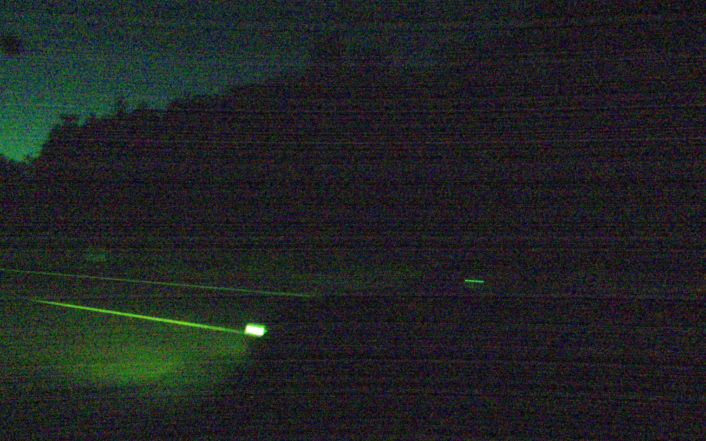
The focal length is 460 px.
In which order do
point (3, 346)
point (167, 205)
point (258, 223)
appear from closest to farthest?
point (3, 346) → point (258, 223) → point (167, 205)

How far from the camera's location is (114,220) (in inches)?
1221

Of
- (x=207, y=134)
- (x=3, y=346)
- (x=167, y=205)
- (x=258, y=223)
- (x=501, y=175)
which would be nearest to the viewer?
(x=3, y=346)

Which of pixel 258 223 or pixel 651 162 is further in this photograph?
pixel 258 223

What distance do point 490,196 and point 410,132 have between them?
21.7 feet

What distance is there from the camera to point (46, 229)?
3435 cm

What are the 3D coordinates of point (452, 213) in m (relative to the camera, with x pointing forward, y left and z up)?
(17.84, -3.88, 0.25)

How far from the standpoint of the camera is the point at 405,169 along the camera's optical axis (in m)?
19.1

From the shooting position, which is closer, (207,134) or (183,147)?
(183,147)

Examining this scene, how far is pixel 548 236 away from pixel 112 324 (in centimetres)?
1325

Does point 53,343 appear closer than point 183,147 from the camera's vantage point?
Yes

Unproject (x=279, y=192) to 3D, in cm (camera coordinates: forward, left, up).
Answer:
(2359, 380, 138)

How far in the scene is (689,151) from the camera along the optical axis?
15.3 m

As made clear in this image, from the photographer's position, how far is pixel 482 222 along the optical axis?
658 inches

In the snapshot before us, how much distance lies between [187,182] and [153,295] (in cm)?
1996

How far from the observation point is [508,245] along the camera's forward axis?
15.5 metres

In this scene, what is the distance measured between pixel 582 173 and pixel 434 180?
18.1 feet

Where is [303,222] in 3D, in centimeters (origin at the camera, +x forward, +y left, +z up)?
(2179, 234, -10)

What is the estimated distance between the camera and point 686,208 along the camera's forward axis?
14.2 metres

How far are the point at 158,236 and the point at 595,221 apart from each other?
22511mm

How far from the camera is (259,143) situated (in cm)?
3806

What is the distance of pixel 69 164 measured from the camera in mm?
45200

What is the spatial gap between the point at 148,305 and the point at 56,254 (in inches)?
844
